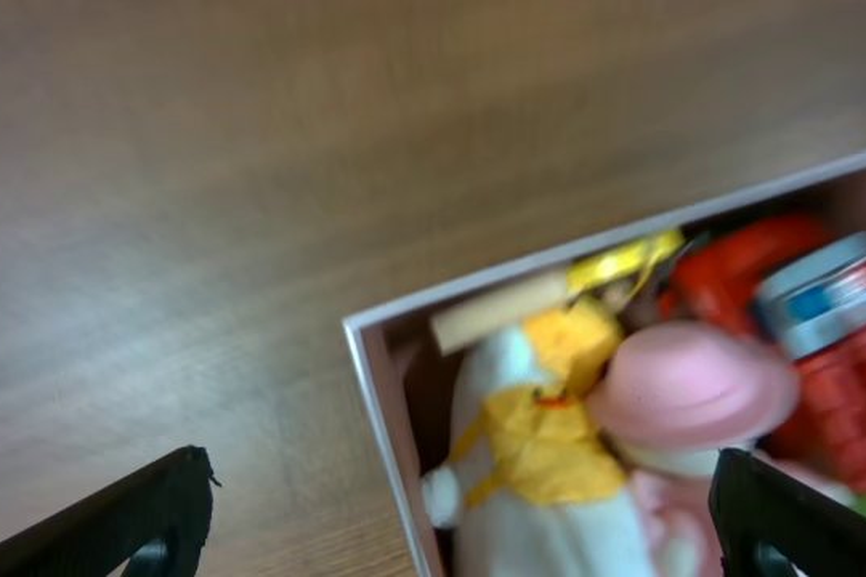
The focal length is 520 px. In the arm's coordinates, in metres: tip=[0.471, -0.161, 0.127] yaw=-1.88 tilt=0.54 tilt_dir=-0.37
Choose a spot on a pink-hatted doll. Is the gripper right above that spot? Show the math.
Pink-hatted doll: at (696, 391)
Going straight down, the gripper lands at: (453, 402)
Error right in the picture ≈ 0.073 m
Error up in the picture ≈ 0.009 m
Picture right, in the arm's axes = (cos(yaw), sin(yaw)) = (cos(-1.88), sin(-1.88)) = (-0.304, -0.953)
Picture up, in the arm's axes = (-sin(yaw), cos(yaw)) = (0.953, -0.304)
Move = error right × picture right + error up × picture up = 0.073 × (-0.304, -0.953) + 0.009 × (0.953, -0.304) = (-0.014, -0.072) m
New position = tip + move = (0.471, -0.161) + (-0.014, -0.072) = (0.457, -0.233) m
Distance to move = √((-0.014)² + (-0.072)²) = 0.073 m
Lined up (within 0.02 m)? 0.073 ≥ 0.02, so no
